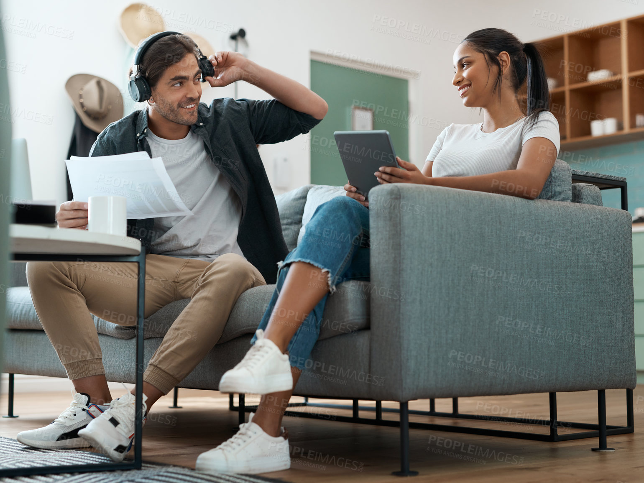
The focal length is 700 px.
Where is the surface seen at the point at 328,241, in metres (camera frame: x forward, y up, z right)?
(1.40, 0.00, 0.01)

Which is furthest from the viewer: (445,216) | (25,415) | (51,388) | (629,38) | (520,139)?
(629,38)

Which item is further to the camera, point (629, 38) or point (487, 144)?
point (629, 38)

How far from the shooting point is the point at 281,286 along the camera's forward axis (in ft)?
4.66

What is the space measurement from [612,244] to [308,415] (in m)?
1.27

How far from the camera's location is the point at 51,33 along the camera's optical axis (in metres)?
3.59

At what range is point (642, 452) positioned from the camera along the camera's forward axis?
1.62 meters

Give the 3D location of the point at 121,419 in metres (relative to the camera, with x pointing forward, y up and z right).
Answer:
(1.39, -0.35, -0.39)

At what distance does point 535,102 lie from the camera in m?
1.79

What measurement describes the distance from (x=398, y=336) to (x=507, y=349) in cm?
30

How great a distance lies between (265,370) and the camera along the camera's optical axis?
1248 mm

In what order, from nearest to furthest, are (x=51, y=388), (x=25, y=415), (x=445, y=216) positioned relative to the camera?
(x=445, y=216) → (x=25, y=415) → (x=51, y=388)

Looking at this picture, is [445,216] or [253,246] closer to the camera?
[445,216]

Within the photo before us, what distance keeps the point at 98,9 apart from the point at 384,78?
202 centimetres

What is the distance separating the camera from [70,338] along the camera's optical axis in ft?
5.24

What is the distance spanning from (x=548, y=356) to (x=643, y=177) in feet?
11.0

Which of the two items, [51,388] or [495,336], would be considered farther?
[51,388]

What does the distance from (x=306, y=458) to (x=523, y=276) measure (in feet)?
2.03

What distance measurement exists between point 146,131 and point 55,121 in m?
1.85

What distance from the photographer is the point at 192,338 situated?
1.53 meters

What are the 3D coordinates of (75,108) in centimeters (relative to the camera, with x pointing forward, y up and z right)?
(359, 68, -125)

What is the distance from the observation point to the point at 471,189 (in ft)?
5.19

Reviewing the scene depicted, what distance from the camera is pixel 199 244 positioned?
74.4 inches
